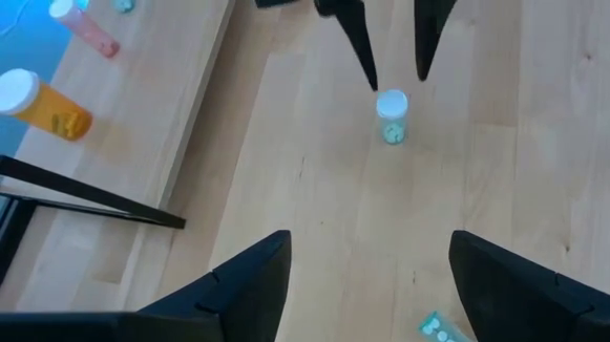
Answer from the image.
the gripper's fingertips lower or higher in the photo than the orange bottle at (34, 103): lower
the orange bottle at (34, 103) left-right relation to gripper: left
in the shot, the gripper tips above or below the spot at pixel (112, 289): above
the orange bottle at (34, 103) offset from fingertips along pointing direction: 223 mm
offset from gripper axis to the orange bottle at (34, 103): left 293 mm, up 27 mm
